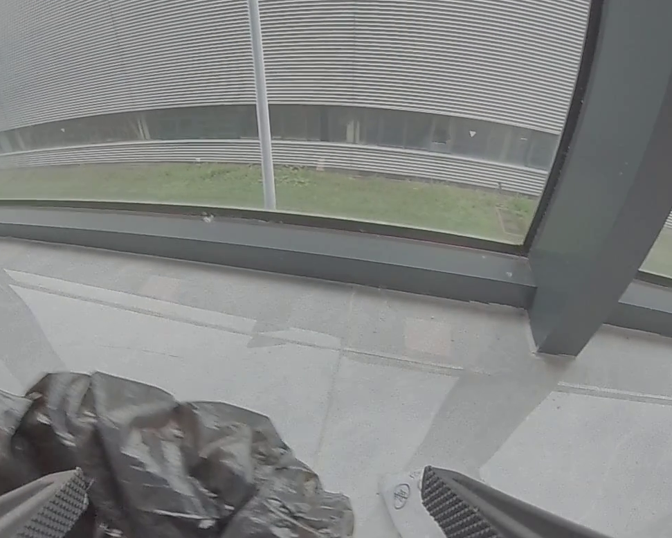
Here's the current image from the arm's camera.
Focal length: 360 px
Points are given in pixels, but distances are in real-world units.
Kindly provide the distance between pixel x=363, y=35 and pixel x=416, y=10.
roughly 7.2 cm
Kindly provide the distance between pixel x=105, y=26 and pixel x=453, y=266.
roughly 62.7 cm
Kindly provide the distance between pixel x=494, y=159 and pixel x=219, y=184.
roughly 41.8 cm
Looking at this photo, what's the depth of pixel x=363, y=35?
roughly 41.5 cm
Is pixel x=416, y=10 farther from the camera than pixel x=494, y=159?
no
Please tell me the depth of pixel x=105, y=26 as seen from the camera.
roughly 41.4 cm
